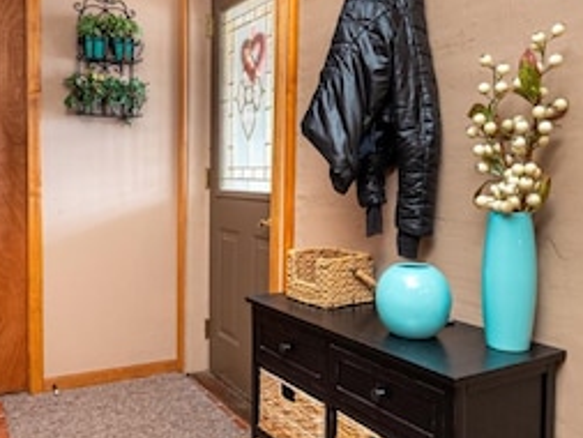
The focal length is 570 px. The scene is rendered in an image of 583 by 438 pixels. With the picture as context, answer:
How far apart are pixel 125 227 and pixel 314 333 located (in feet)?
5.92

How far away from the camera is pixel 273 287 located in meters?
2.46

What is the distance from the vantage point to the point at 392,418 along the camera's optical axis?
1.40 meters

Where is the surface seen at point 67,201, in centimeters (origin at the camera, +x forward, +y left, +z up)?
(293, 121, 10)

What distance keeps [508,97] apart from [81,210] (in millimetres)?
2242

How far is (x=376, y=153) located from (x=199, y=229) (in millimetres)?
1695

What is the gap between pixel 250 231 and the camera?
286cm

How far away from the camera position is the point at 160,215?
321cm

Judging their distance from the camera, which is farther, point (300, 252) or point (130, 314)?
point (130, 314)

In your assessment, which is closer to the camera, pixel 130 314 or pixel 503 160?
pixel 503 160

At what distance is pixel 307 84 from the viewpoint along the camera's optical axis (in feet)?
7.26

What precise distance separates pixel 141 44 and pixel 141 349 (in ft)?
5.60

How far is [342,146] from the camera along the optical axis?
1.72 metres

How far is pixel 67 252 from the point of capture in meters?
2.96

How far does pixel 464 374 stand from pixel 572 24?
82 centimetres

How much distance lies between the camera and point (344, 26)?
1.72 metres

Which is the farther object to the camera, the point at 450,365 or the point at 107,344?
the point at 107,344

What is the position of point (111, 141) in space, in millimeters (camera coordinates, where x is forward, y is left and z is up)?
(3014, 1000, 427)

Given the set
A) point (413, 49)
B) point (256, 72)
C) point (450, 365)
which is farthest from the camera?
point (256, 72)

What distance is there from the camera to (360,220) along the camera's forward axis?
203 centimetres

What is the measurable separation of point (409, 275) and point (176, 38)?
2.23 meters

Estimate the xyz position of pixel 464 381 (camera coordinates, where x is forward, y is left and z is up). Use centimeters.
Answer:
(124, -34, -33)

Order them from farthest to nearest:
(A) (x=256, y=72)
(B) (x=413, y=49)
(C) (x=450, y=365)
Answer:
(A) (x=256, y=72)
(B) (x=413, y=49)
(C) (x=450, y=365)
